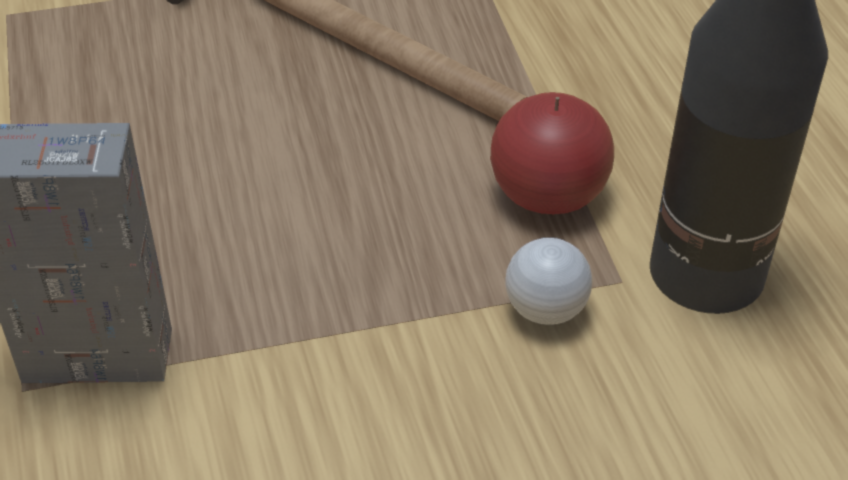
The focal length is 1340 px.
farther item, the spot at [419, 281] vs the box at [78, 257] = the spot at [419, 281]
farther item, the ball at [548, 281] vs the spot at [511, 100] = the spot at [511, 100]
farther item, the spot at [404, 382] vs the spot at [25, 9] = the spot at [25, 9]
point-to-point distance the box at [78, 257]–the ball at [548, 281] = 28 cm
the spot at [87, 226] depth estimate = 72 cm
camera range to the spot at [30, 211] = 71 cm
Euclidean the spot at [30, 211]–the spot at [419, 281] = 27 cm
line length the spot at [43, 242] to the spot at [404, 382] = 23 cm
